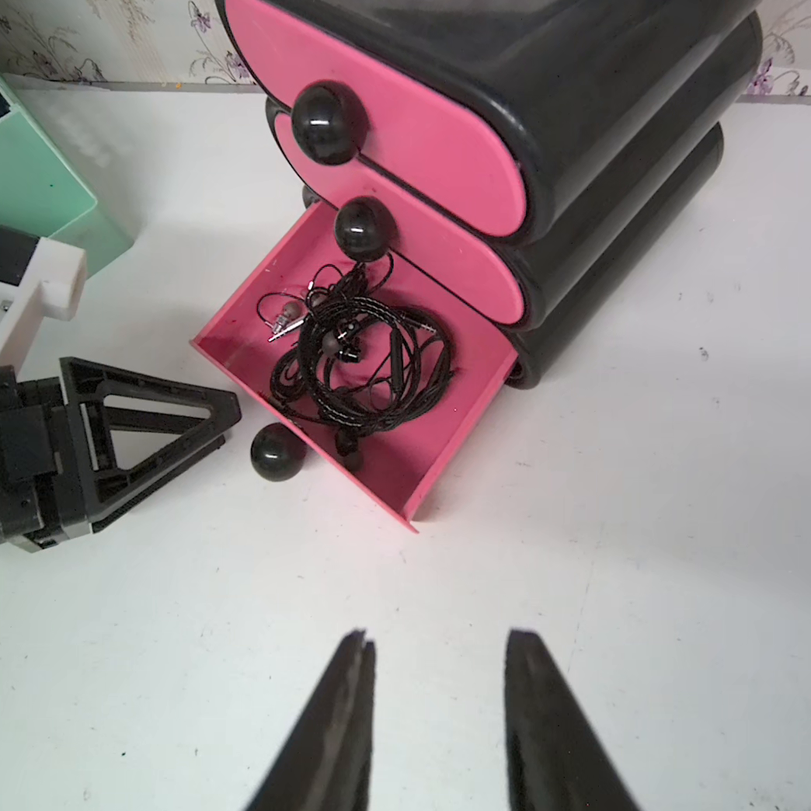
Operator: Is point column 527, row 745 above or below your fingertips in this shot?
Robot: In the shot, point column 527, row 745 is below the fingertips.
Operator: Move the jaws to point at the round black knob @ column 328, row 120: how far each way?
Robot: 4.0 centimeters to the left and 7.5 centimeters up, roughly.
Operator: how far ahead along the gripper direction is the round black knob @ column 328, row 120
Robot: Estimated 15.7 centimeters.
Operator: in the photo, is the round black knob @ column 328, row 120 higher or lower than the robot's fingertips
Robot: In the photo, the round black knob @ column 328, row 120 appears higher than the robot's fingertips.
